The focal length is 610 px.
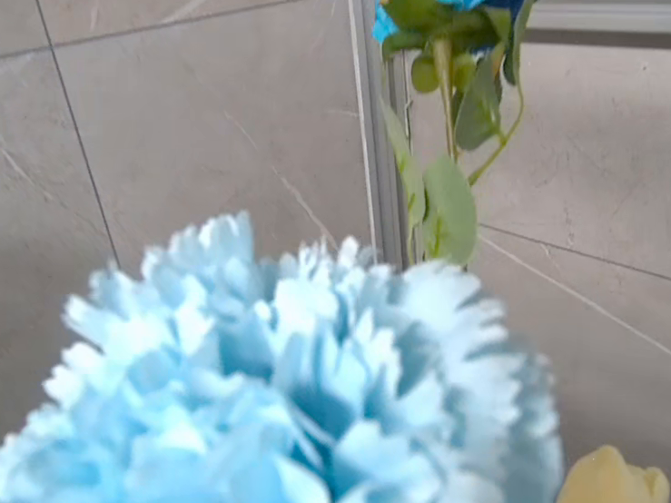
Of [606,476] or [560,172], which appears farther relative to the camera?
[560,172]

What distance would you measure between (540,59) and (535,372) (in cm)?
46.3

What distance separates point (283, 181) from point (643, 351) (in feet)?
1.124

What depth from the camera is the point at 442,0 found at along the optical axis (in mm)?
219

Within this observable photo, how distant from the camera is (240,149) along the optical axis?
20.63 inches

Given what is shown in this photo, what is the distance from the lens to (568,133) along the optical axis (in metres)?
0.480

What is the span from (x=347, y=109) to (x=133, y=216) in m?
0.222

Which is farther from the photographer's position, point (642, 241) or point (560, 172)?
point (560, 172)

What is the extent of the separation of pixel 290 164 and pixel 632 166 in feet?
0.945

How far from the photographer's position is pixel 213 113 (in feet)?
1.640

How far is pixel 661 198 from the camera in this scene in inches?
17.20

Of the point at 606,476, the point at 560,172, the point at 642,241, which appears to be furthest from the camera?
the point at 560,172

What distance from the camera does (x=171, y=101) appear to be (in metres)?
0.476

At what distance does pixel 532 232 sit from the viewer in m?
0.539

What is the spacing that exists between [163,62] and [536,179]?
0.309m

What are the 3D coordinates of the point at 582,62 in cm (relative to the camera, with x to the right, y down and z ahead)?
(18.7, -13.2, 45.0)

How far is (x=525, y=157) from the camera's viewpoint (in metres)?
0.520

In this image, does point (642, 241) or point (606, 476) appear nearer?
point (606, 476)

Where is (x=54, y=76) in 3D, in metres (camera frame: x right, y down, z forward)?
(-0.179, -0.104, 0.422)

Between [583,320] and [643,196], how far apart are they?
4.93 inches

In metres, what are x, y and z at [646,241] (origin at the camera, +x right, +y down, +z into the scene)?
(0.245, -0.007, 0.458)

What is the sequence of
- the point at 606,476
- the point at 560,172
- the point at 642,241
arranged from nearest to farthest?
1. the point at 606,476
2. the point at 642,241
3. the point at 560,172

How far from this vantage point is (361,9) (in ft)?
1.832
